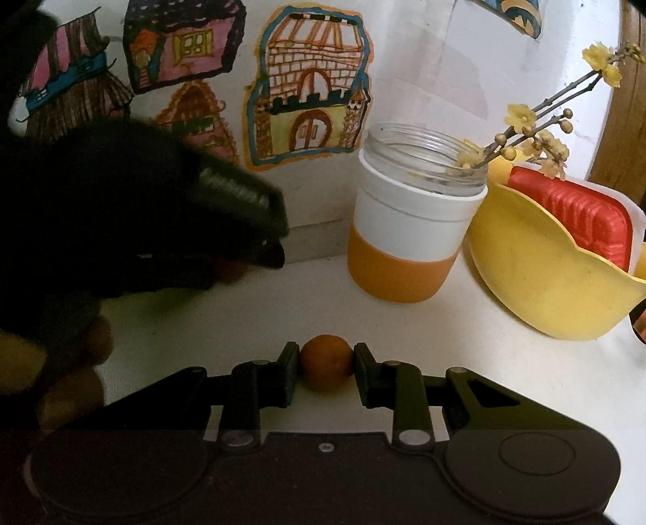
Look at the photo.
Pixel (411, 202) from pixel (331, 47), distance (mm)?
Approx. 105 millimeters

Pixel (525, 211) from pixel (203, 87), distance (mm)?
Approx. 189 millimeters

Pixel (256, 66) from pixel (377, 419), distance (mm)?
Approx. 199 millimeters

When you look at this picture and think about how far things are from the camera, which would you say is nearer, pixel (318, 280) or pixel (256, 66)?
Pixel (256, 66)

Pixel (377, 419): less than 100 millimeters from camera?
No

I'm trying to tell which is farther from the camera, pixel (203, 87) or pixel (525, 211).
Pixel (525, 211)

